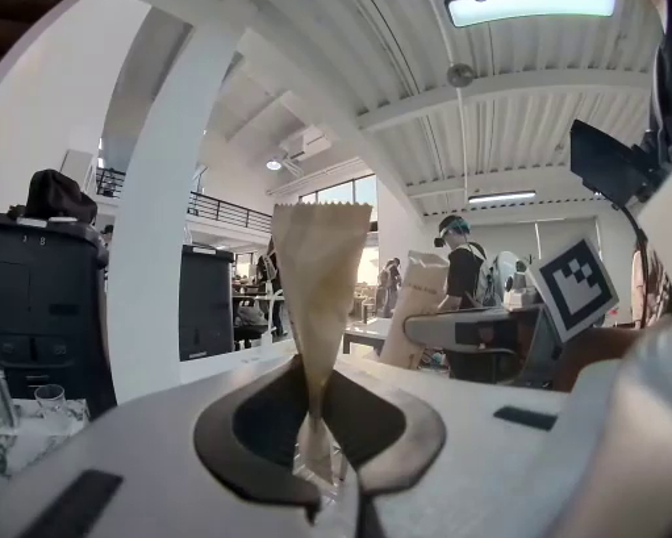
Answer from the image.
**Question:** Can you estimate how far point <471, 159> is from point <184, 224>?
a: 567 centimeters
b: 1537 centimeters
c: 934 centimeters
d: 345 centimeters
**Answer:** d

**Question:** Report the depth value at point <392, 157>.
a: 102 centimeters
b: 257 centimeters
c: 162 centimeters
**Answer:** b

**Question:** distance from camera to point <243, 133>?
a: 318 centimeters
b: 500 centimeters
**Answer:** b

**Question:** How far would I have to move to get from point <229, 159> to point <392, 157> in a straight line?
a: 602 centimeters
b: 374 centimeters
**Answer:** a

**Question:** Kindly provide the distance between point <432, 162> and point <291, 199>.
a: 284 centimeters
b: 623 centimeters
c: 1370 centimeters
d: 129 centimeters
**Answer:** b

